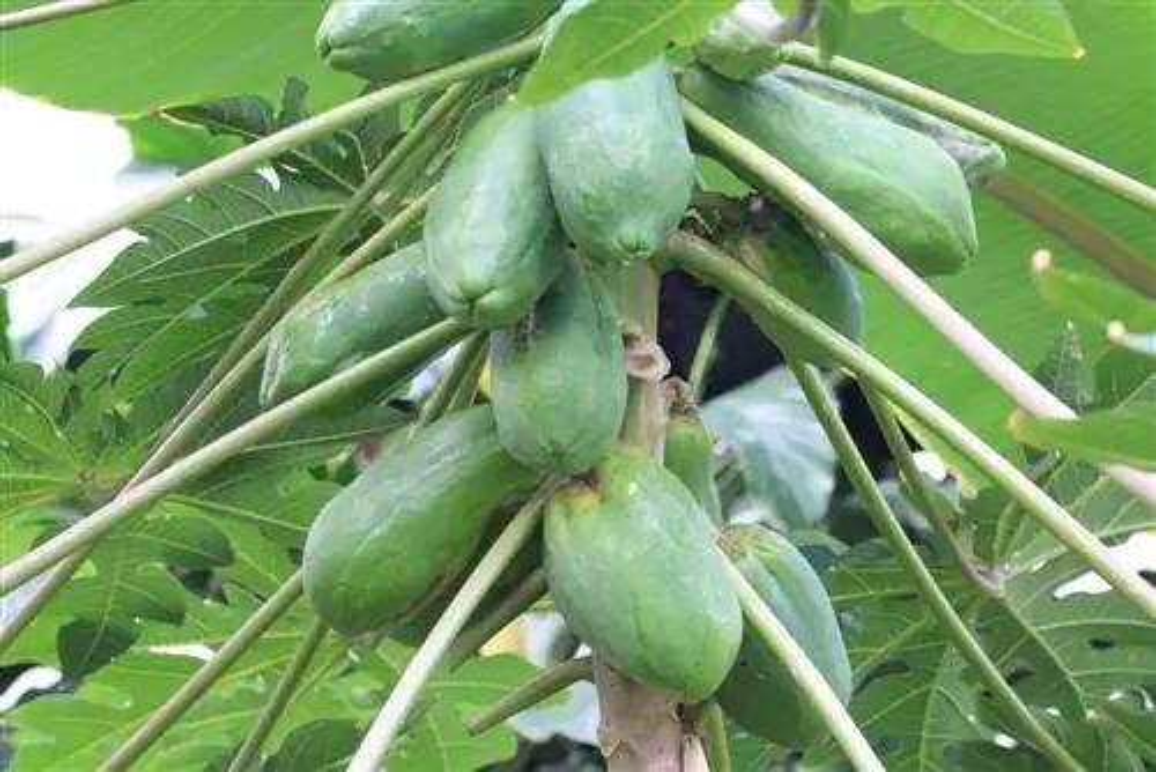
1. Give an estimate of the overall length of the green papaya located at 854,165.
0.23 m
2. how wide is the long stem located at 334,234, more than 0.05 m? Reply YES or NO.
NO
